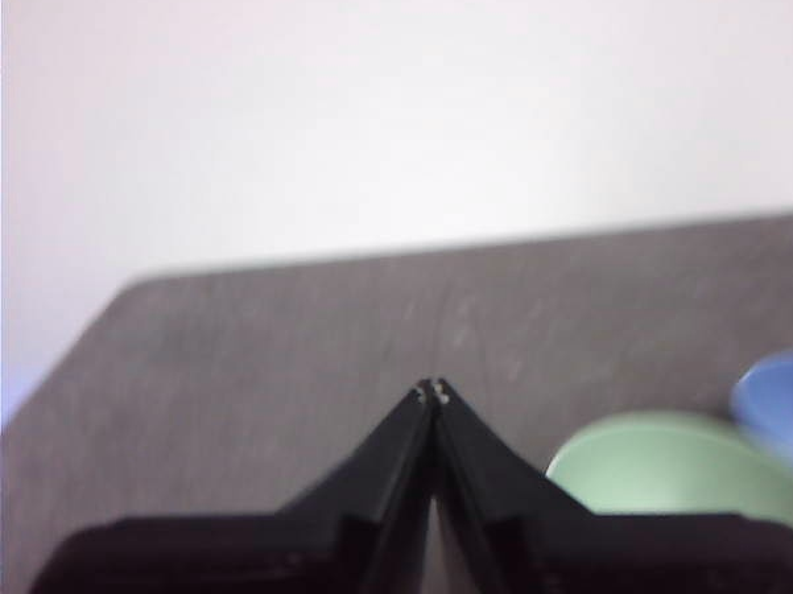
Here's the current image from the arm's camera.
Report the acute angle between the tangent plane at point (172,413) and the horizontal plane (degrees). 0 degrees
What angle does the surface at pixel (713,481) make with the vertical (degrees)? 20 degrees
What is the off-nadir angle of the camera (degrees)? 64 degrees
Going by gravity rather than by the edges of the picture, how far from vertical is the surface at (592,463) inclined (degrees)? 20 degrees
